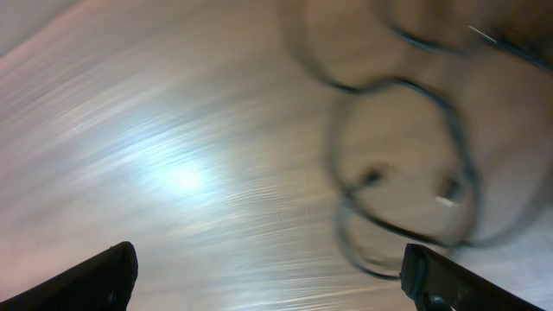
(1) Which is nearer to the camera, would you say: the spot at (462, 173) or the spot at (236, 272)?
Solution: The spot at (462, 173)
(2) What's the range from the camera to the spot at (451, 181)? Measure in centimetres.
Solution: 29.7 centimeters
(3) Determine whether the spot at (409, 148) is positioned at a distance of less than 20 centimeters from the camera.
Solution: No
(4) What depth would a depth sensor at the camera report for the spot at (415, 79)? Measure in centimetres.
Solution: 29.5 centimeters
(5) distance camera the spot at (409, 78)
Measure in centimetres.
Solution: 29.7 centimeters
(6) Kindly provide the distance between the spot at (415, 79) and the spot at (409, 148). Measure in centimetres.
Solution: 7.3 centimeters
